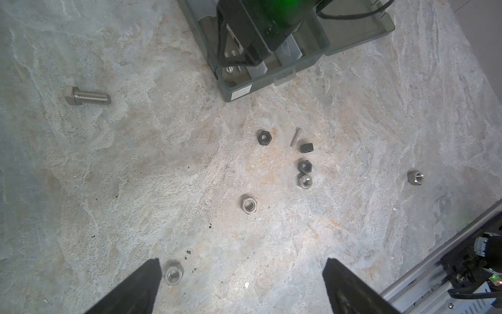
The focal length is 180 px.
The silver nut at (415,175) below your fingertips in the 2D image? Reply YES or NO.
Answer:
NO
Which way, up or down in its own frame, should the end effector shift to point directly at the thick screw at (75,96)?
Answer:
Up
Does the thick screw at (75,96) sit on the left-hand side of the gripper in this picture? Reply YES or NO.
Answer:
YES
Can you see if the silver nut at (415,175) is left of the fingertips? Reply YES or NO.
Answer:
NO
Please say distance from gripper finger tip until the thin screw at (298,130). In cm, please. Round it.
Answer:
Around 27 centimetres
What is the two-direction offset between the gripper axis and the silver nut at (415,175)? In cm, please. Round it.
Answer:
Right 34 centimetres; down 8 centimetres
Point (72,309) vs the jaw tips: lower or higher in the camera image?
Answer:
Lower
